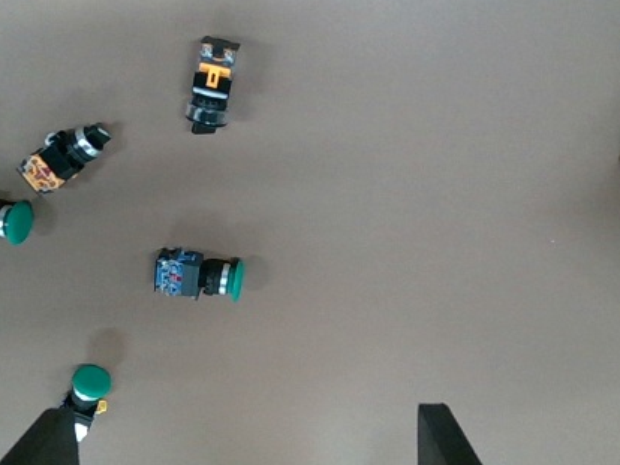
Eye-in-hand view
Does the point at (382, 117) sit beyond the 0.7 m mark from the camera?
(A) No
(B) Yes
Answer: A
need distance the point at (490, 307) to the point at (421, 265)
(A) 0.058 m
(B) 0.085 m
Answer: B
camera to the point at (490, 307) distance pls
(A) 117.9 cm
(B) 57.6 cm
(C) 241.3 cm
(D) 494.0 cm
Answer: B
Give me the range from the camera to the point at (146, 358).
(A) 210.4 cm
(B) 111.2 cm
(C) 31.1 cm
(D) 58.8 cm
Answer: D
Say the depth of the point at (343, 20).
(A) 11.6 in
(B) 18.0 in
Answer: B
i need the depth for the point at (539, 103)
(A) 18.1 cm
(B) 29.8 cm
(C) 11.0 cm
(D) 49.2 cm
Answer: D
